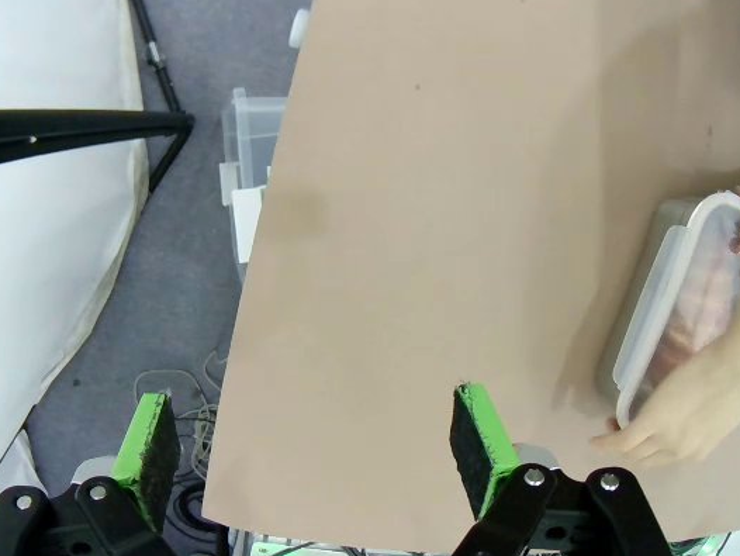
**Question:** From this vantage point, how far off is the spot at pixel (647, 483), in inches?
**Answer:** It's about 17.4 in away.

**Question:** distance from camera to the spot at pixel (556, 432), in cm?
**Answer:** It's 40.3 cm away.

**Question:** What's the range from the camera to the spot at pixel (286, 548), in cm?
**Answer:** It's roughly 53.5 cm from the lens.

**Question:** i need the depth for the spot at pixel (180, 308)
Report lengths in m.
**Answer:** Roughly 1.164 m from the viewpoint.

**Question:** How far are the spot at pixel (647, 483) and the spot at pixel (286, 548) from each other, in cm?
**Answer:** 40.6 cm

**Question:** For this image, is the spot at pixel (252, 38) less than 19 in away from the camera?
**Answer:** no

